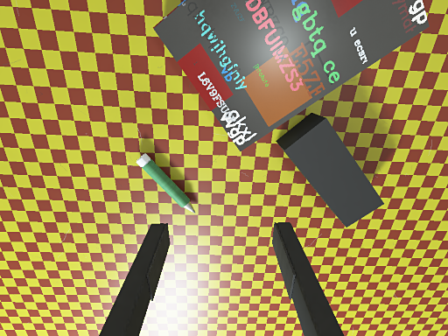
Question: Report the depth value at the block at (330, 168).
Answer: 208 millimetres.

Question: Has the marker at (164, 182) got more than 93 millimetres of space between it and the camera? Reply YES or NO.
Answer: YES.

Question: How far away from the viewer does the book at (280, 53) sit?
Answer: 170 millimetres.

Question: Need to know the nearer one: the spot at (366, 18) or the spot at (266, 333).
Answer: The spot at (366, 18).

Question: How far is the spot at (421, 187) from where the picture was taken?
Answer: 256 millimetres.

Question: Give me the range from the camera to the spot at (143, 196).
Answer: 250 millimetres.

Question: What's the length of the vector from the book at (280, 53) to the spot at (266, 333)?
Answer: 399 millimetres.

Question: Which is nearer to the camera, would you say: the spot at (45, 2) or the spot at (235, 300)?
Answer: The spot at (45, 2).

